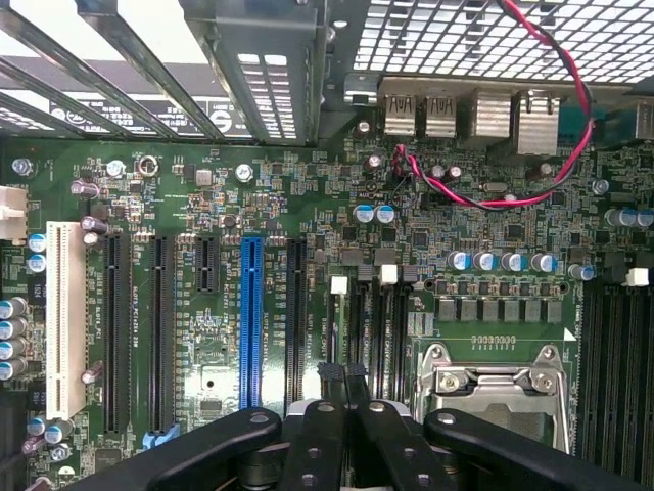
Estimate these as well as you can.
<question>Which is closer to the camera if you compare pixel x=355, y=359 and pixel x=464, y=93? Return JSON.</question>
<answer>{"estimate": "pixel x=464, y=93"}</answer>
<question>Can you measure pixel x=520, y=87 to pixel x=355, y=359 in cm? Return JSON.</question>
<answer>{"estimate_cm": 13.6}</answer>
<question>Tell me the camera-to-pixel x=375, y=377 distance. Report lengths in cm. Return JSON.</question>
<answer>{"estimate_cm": 19.0}</answer>
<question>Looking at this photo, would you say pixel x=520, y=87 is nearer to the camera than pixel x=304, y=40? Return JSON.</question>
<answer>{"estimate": false}</answer>
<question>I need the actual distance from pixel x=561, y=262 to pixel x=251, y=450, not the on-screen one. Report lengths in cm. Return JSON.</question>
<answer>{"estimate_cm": 17.2}</answer>
